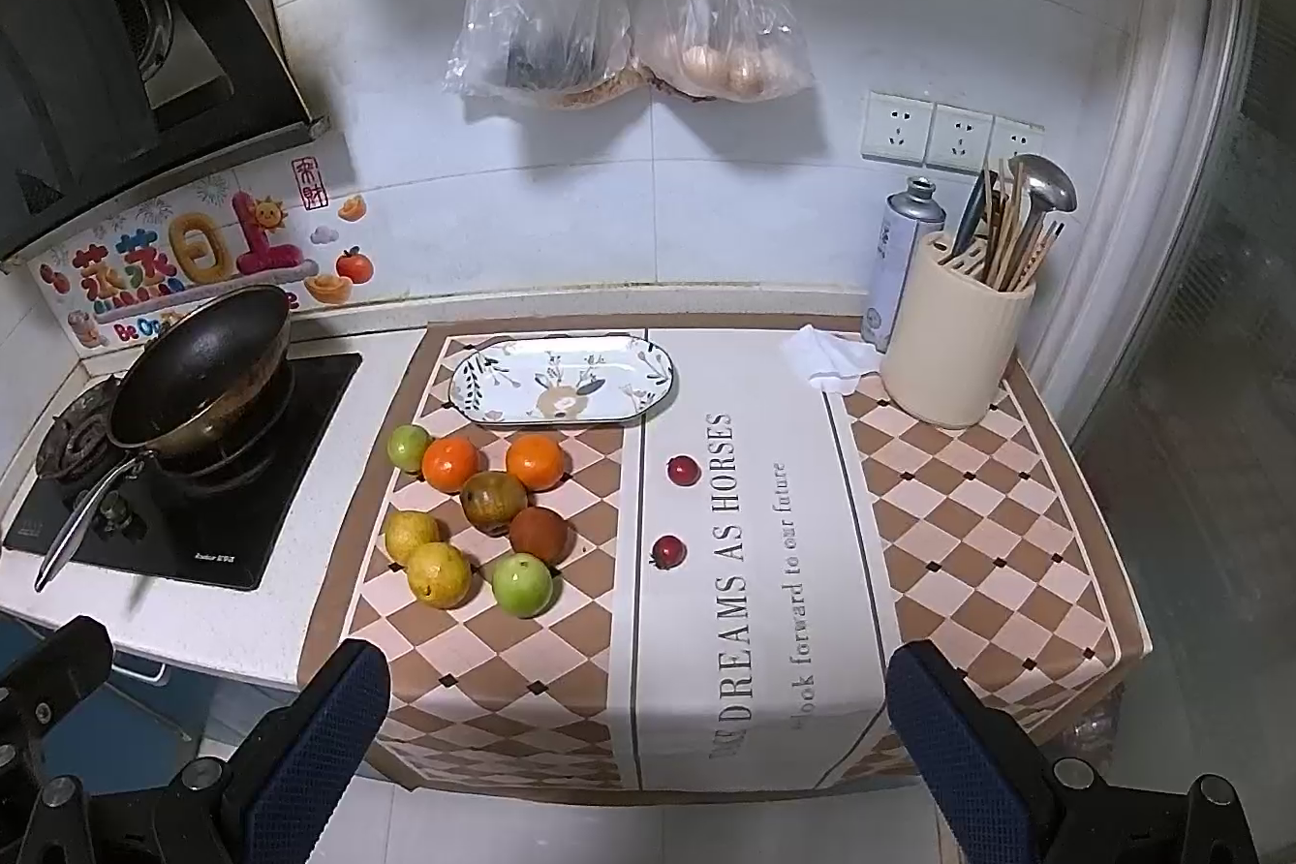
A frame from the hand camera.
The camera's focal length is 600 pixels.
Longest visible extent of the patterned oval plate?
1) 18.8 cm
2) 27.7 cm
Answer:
2
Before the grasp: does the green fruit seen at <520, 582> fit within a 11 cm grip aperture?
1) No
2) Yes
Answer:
2
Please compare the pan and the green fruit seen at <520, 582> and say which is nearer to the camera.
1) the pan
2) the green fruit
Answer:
2
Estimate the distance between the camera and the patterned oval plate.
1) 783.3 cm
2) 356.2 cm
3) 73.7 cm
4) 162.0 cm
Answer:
3
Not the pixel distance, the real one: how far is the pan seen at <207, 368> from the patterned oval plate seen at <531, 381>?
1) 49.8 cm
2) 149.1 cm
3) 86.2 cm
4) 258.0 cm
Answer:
1
